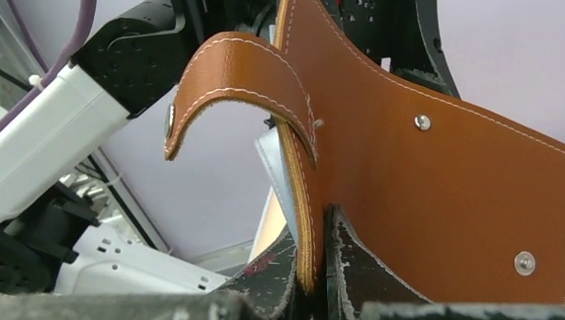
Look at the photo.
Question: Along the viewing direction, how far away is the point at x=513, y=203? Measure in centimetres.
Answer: 16.5 centimetres

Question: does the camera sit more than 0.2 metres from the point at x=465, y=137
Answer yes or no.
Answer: No

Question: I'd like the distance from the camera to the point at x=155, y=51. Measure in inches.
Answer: 11.3 inches

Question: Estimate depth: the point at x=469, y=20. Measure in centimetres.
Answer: 59.0 centimetres

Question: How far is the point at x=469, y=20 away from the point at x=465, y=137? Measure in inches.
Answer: 20.0 inches

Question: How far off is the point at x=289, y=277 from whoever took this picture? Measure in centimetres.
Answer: 8.6 centimetres

